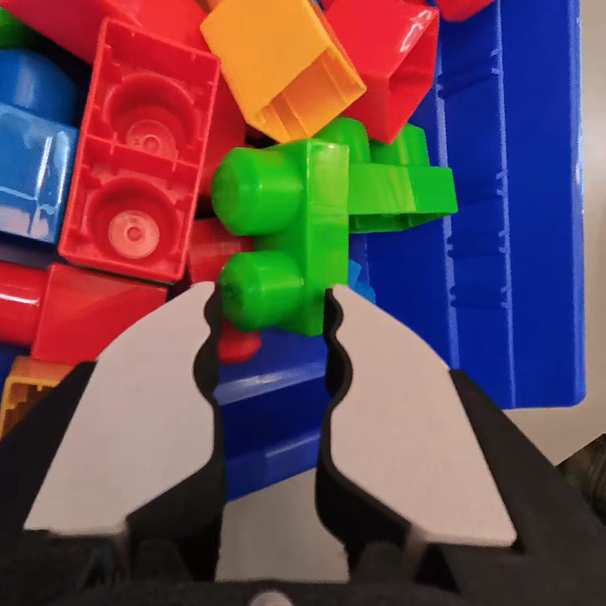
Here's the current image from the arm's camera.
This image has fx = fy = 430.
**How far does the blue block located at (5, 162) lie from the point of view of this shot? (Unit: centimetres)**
12.3 centimetres

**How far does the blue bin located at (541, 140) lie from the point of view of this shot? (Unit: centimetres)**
17.3 centimetres

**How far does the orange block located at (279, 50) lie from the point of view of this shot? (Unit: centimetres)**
12.4 centimetres

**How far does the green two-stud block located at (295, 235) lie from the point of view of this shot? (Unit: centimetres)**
13.6 centimetres

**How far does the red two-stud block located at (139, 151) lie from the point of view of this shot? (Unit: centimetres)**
11.3 centimetres

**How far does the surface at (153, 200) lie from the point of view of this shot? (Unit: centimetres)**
12.3 centimetres

